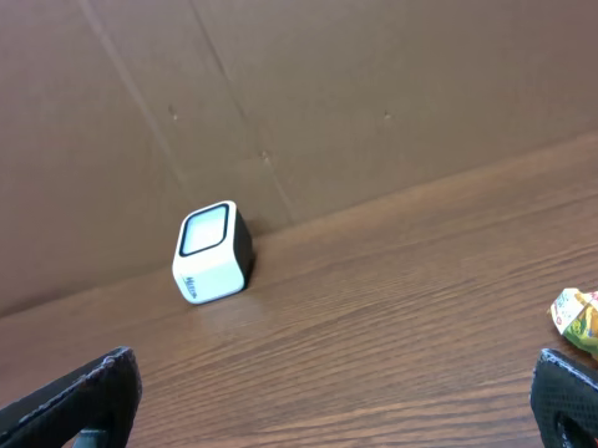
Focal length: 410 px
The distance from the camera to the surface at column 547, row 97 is five hundred thirty-three millimetres.
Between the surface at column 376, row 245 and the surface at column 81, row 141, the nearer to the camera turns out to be the surface at column 376, row 245.
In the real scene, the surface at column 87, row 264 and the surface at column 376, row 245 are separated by five hundred sixty-eight millimetres, point to point.
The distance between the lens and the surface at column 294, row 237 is six hundred thirty millimetres.
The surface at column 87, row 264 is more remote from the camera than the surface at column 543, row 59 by two hundred seventy-five millimetres.
